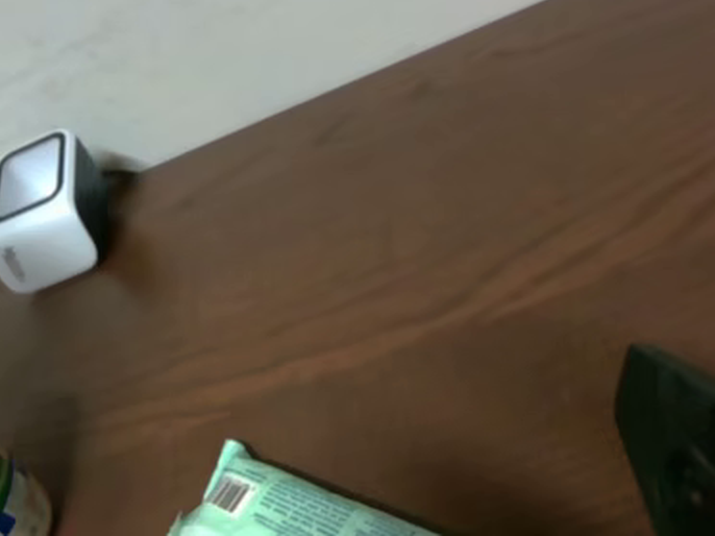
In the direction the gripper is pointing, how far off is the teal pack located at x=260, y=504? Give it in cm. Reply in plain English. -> Moving straight along its axis, the tool tip reaches the level of the teal pack located at x=260, y=504 after 10.2 centimeters.
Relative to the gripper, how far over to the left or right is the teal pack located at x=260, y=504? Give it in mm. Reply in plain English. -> With respect to the gripper tips, the lateral displacement of the teal pack located at x=260, y=504 is 11 millimeters left.
